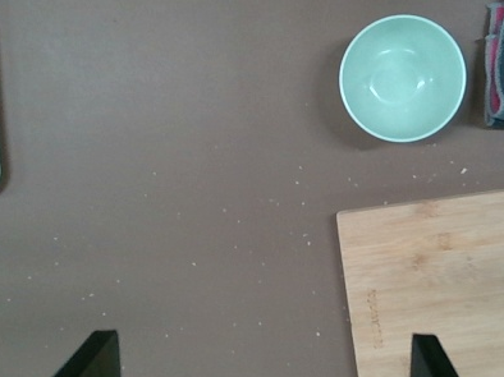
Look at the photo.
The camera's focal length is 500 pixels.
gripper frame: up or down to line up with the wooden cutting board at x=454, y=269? down
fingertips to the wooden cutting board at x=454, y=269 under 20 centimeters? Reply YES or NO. NO
